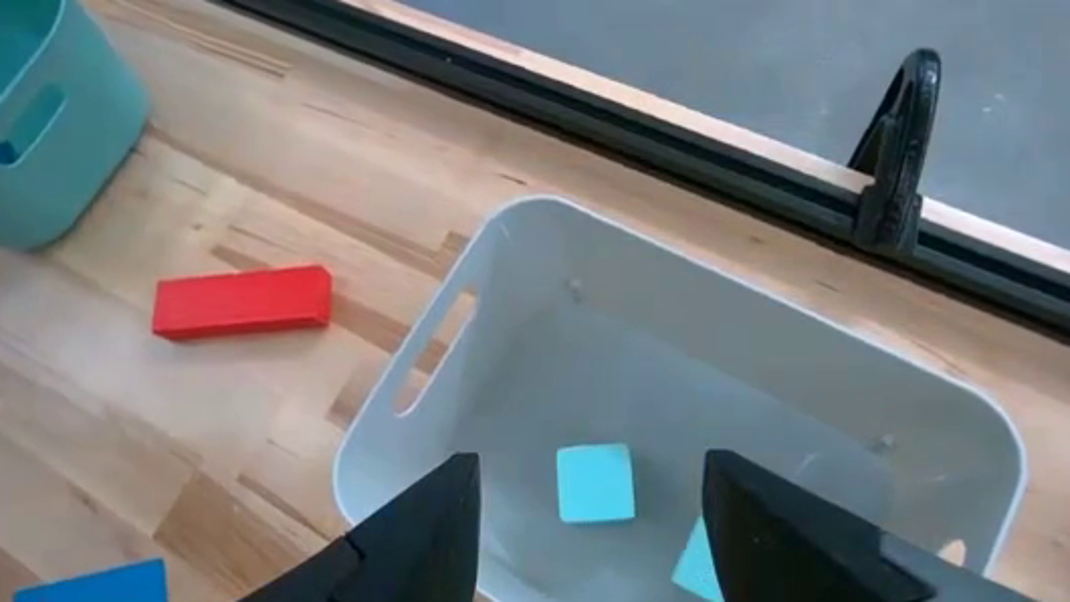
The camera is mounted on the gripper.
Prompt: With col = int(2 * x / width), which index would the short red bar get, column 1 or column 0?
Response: column 0

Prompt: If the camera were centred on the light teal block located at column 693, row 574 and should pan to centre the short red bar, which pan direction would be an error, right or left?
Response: right

